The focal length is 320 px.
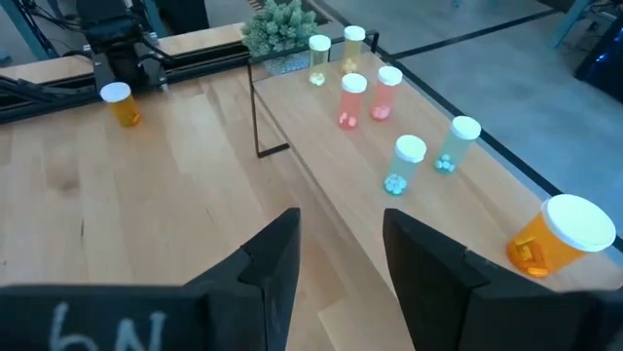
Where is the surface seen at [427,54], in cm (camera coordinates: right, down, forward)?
(90.5, -91.7, 236.2)

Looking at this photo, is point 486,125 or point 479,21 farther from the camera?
point 479,21

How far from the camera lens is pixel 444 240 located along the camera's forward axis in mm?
79

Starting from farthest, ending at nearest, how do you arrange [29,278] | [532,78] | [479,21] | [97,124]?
[479,21] → [532,78] → [97,124] → [29,278]

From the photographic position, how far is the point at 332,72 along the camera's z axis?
0.445m

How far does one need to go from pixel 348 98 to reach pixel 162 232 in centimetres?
31.2

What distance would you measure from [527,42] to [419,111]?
2883 mm

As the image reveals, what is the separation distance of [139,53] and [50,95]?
171 mm

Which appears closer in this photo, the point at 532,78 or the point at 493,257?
the point at 493,257

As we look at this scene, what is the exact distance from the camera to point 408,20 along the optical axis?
106.58 inches

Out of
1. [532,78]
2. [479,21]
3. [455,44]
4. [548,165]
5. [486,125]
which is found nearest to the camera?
[548,165]

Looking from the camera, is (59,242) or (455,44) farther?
(455,44)

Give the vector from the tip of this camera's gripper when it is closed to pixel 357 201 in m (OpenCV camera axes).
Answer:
(0.039, 0.007, 0.204)

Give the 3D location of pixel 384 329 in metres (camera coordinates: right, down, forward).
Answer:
(0.090, 0.182, 0.371)

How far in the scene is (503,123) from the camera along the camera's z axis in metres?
1.886

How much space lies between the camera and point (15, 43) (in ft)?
6.595

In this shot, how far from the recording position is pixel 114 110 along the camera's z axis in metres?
0.526

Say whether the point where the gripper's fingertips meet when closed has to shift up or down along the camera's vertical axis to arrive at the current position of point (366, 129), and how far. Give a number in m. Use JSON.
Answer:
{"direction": "up", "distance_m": 0.074}

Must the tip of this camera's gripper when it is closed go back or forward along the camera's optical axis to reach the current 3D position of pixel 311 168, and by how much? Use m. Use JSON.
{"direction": "forward", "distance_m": 0.229}

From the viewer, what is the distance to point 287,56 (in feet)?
1.986

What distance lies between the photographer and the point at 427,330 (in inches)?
2.94

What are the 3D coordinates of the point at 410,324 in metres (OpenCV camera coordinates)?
(0.028, 0.040, 0.085)

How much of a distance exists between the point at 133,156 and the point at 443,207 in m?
0.476

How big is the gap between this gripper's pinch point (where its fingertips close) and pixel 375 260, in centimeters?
18.2

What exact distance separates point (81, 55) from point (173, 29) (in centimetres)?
151.1

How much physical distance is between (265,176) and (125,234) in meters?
0.215

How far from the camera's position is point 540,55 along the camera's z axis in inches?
95.10
